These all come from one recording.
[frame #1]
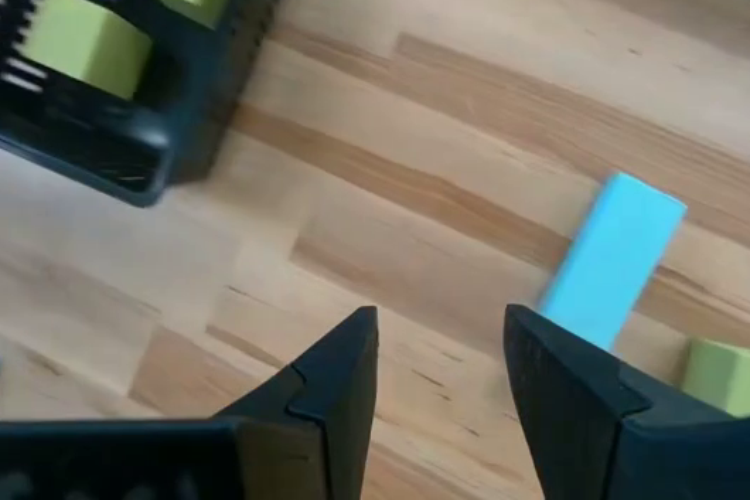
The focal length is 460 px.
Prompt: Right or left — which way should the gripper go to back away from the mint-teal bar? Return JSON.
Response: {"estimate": "left"}

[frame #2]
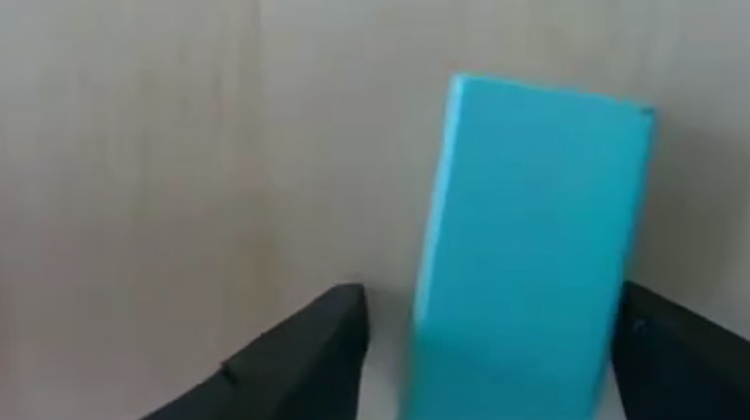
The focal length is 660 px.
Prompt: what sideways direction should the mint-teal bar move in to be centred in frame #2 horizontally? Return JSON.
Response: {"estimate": "left"}

